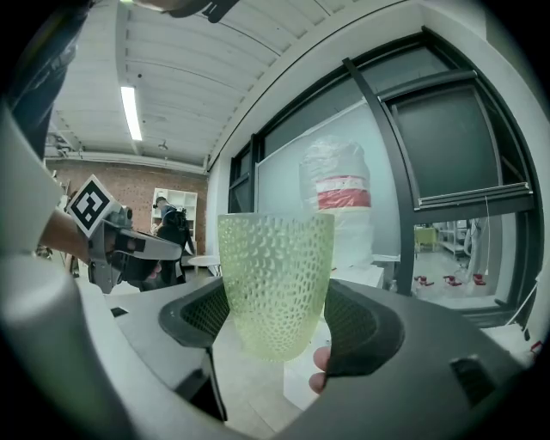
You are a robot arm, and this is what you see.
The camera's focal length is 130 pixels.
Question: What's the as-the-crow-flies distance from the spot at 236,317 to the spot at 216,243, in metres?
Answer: About 2.511 metres.

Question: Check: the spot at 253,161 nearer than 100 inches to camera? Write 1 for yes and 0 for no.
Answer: 1

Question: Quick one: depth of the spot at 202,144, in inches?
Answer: About 98.7 inches.

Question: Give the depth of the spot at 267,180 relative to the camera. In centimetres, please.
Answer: About 171.2 centimetres.

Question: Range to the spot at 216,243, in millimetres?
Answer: About 2282 millimetres.

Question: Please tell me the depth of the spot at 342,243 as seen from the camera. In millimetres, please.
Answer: About 349 millimetres.

